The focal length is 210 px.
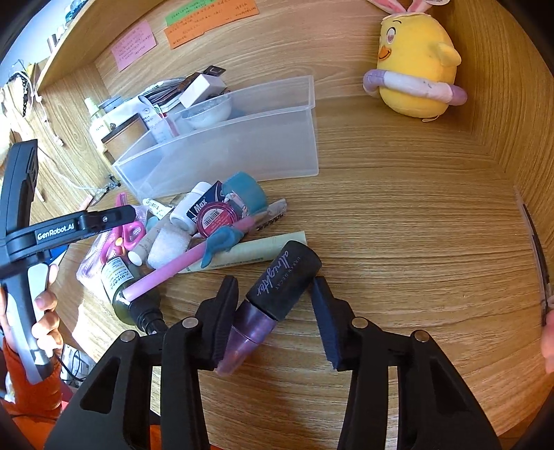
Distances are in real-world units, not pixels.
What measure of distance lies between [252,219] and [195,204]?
58 millimetres

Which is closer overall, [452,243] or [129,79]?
[452,243]

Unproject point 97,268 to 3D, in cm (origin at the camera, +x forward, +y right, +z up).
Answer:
(17.3, -19.2, -4.3)

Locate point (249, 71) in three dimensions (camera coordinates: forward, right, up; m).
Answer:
(0.343, -0.047, 0.317)

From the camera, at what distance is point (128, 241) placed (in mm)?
168

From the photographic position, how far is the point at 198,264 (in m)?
0.148

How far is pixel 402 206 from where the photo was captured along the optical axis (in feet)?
0.495

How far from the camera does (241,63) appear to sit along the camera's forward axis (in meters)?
0.330

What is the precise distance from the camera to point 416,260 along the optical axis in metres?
0.119

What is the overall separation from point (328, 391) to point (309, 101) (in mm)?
202

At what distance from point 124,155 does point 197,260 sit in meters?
0.216

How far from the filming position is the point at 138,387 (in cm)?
4.6

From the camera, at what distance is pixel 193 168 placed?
0.702 feet

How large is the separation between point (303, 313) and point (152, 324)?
0.096m

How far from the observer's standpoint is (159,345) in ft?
0.218

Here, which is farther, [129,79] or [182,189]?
[129,79]

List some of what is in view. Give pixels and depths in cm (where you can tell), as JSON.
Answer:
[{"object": "yellow plush chick", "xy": [411, 65]}, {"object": "pink pen", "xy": [180, 266], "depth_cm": 13.4}, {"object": "dark bottle", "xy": [121, 287], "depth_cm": 12.0}, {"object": "black-capped purple cosmetic tube", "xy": [284, 273], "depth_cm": 11.0}]
